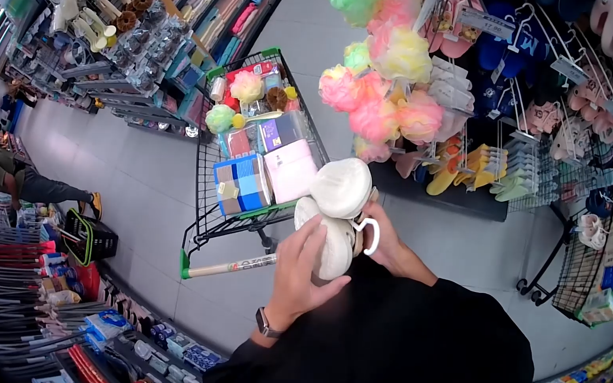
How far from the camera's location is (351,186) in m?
0.313

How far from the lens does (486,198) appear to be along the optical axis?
1310mm

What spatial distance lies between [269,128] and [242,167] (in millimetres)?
181

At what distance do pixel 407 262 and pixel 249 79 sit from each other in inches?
34.00

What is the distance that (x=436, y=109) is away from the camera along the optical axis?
0.521 metres

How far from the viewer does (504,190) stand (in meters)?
1.164

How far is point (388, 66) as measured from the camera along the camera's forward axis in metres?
0.360

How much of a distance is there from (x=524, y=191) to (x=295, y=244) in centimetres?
152.5

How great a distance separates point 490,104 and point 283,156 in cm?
82.6

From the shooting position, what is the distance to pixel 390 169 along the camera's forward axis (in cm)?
144.0

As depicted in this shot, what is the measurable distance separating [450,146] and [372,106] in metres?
0.742

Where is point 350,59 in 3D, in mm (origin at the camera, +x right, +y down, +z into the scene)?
(124, -375, 614)

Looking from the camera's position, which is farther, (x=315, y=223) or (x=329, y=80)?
(x=329, y=80)

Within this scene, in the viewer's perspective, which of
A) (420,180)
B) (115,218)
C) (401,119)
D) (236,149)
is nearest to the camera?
(401,119)

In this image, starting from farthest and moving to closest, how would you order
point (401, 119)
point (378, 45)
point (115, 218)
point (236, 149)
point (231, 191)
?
1. point (115, 218)
2. point (236, 149)
3. point (231, 191)
4. point (401, 119)
5. point (378, 45)

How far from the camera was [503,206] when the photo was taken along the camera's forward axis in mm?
1332

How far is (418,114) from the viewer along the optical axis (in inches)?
20.37

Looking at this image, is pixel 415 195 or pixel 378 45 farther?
pixel 415 195

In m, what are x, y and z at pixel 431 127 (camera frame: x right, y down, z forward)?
(0.309, -0.154, 0.529)

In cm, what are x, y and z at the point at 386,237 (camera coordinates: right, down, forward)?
(11.9, 7.1, 34.7)

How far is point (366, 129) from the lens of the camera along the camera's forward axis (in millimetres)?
566

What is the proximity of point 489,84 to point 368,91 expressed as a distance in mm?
518
